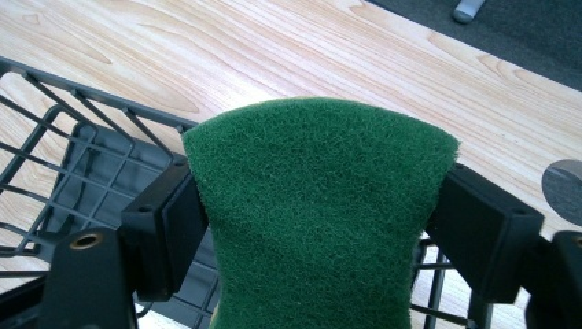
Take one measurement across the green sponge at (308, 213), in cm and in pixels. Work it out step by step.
Physical span ≈ 6.3 cm
Endpoints: (207, 213), (430, 213)
Span in pixels = 430 - 207 = 223 px
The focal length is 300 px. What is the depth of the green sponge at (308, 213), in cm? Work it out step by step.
Distance from the camera = focal length · physical span / span in pixels = 300 · 6.3 / 223 = 8.5 cm
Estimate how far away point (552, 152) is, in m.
0.223
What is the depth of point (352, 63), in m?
0.254
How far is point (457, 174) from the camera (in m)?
0.083
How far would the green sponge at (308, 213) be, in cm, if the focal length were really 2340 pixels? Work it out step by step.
Distance from the camera = focal length · physical span / span in pixels = 2340 · 6.3 / 223 = 66.1 cm
